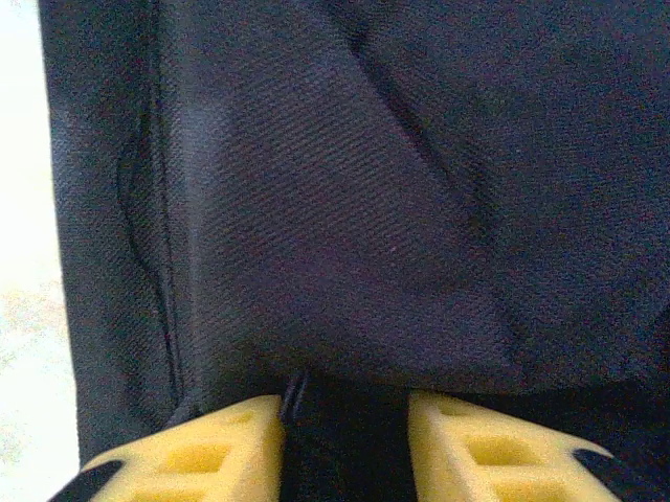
camera-to-point (175,318) distance (m): 0.105
point (456,305) vs point (79,142) farther: point (79,142)
point (245,352) or point (566,441) farther away: point (245,352)
sensor-to-point (317,143) distance (m): 0.079
point (433,400) z-depth (m): 0.083
distance between point (456,305) and point (245,352) (m): 0.045
